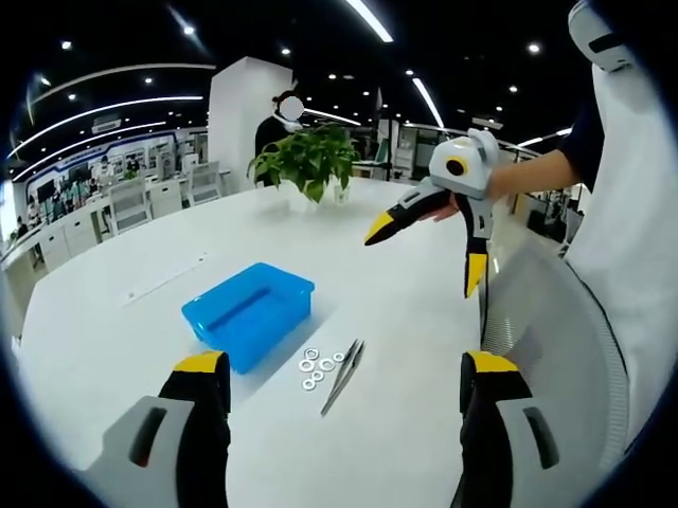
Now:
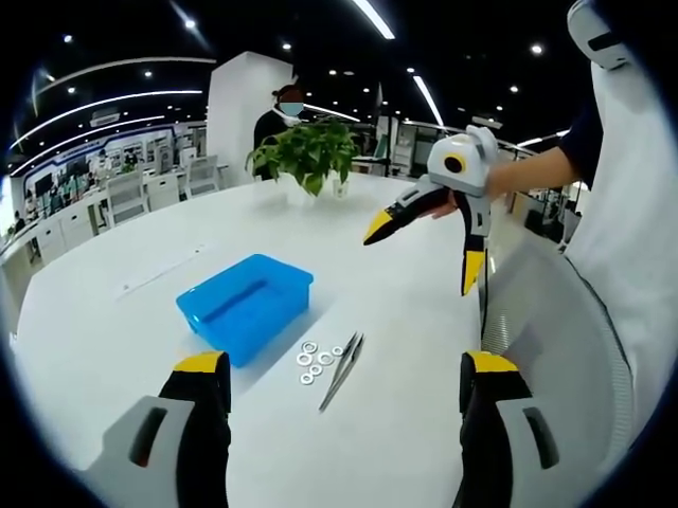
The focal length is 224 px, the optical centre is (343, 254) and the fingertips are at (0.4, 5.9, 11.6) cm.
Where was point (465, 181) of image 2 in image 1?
[467, 184]
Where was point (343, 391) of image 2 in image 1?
[343, 395]
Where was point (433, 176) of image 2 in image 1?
[435, 178]
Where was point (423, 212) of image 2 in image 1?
[424, 214]
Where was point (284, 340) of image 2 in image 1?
[287, 347]
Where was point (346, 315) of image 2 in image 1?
[348, 322]
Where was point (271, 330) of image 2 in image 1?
[274, 337]
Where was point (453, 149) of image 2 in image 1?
[455, 152]
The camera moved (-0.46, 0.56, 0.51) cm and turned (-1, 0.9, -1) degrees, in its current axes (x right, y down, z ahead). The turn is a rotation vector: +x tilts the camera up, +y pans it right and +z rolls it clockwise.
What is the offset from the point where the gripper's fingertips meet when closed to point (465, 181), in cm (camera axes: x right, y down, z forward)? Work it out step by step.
Match in image 1: (467, 184)
Lens distortion: too large to triangulate
Depth by eye ≈ 22.7 cm
Right of the camera ≈ 14.4 cm
Down from the camera ≈ -8.7 cm
Offset = (right, down, depth) - fingertips = (14.4, -8.7, 22.7) - (0.4, 5.9, 11.6) = (14.0, -14.6, 11.1) cm
Would the fingertips close on that exact spot? no
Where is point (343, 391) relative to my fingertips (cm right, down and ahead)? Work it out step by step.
Match in image 1: (343, 395)
Lens distortion: too large to triangulate
Depth by eye ≈ 20.8 cm
Right of the camera ≈ -0.1 cm
Down from the camera ≈ 14.6 cm
Offset = (right, down, depth) - fingertips = (-0.1, 14.6, 20.8) - (0.4, 5.9, 11.6) = (-0.5, 8.7, 9.2) cm
Would the fingertips close on that exact spot? no
